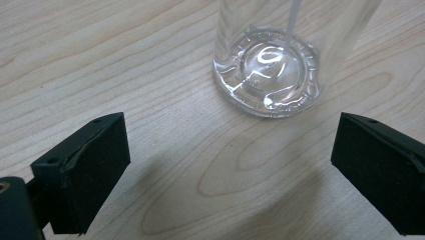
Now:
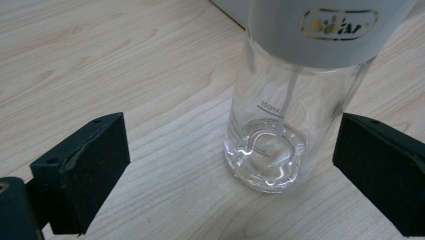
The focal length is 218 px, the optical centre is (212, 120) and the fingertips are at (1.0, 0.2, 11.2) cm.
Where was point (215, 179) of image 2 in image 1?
[201, 103]
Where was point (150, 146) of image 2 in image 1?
[120, 65]
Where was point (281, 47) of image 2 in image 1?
out of view
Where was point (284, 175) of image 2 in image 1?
[290, 96]
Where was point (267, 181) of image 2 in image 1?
[267, 104]
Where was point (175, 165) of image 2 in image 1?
[151, 87]
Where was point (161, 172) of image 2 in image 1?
[134, 95]
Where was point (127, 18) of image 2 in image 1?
out of view
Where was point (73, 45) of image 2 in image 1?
out of view
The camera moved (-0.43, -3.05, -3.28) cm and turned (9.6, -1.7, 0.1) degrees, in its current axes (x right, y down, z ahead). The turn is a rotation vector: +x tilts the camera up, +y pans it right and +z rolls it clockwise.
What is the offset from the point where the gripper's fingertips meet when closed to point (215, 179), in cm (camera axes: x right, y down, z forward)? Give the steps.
Same point in image 1: (201, 103)
Lens distortion: small
Corrected for the turn = (201, 103) rotated by (-9.6, 1.7, -0.1) degrees = (207, 140)
Disparity in y = 140 − 179 = -39 px
Pixels from centre = 140 − 120 = 20 px
Depth = (focal length × move down − pixels from centre × move ahead) ÷ disparity = (218 × (-3.05) − 20 × (-3.28)) ÷ (-39) = (-664.9 − (-65.6)) ÷ (-39) = -599.3 ÷ (-39) = 15.4 cm
Right of the camera = (x − centre x) × depth ÷ focal length = (215 − 212) × 15.4 ÷ 218 = 0.2 cm
Down from the camera = (y − centre y) × depth ÷ focal length = (179 − 120) × 15.4 ÷ 218 = 4.2 cm
From the fingertips = (right, down, depth) − fingertips = (0.2, 4.2, 15.4) − (1.0, 0.2, 11.2) = (-0.8, 4.0, 4.2) cm
Between the fingers? no
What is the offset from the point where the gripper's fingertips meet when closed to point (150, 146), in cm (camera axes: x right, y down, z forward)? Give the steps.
Same point in image 1: (120, 65)
Lens distortion: small
Corrected for the turn = (120, 65) rotated by (-9.6, 1.7, -0.1) degrees = (130, 103)
Disparity in y = 103 − 146 = -43 px
Pixels from centre = 103 − 120 = -17 px
Depth = (focal length × move down − pixels from centre × move ahead) ÷ disparity = (218 × (-3.05) − (-17) × (-3.28)) ÷ (-43) = (-664.9 − 55.76) ÷ (-43) = -720.66 ÷ (-43) = 16.8 cm
Right of the camera = (x − centre x) × depth ÷ focal length = (150 − 212) × 16.8 ÷ 218 = -4.8 cm
Down from the camera = (y − centre y) × depth ÷ focal length = (146 − 120) × 16.8 ÷ 218 = 2.0 cm
From the fingertips = (right, down, depth) − fingertips = (-4.8, 2.0, 16.8) − (1.0, 0.2, 11.2) = (-5.8, 1.8, 5.6) cm
Between the fingers? no
